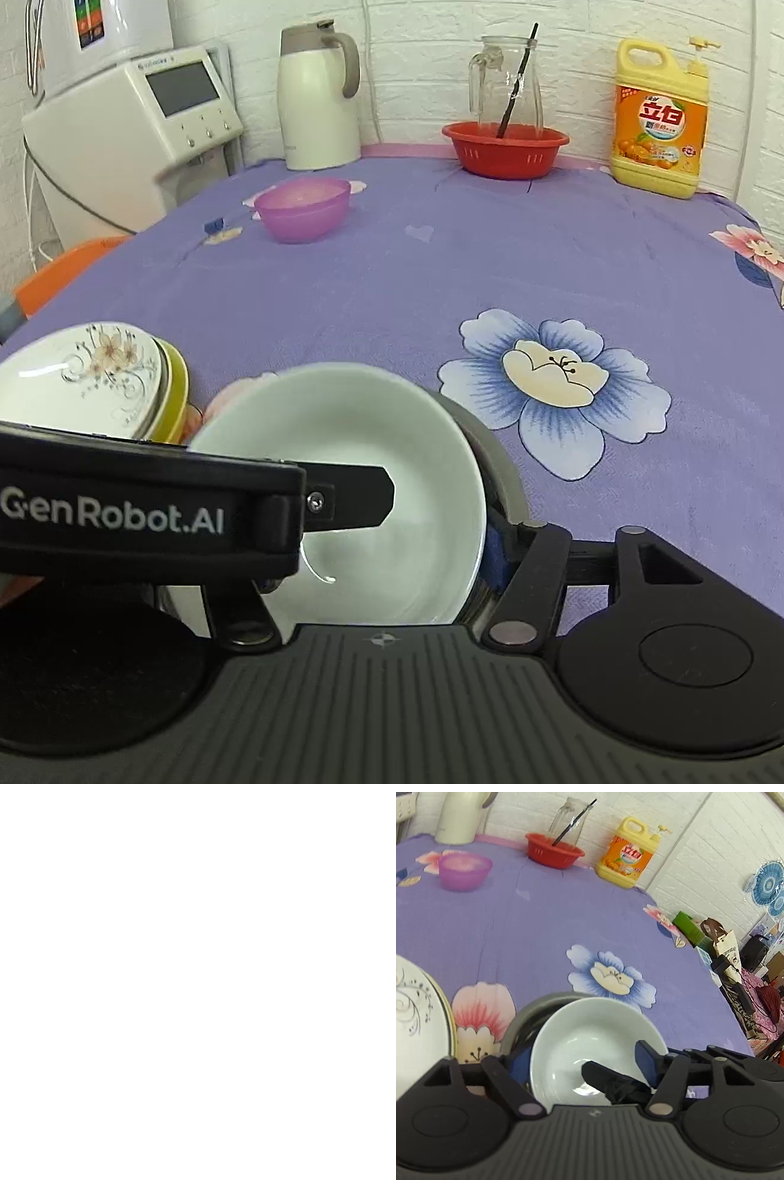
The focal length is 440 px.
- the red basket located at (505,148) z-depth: 19.9 in
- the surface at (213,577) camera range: 2.6 in
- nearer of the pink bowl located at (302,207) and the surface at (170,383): The surface at (170,383)
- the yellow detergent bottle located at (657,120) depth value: 18.1 in
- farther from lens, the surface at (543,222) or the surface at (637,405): The surface at (543,222)
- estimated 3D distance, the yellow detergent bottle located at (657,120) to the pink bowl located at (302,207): 19.9 in
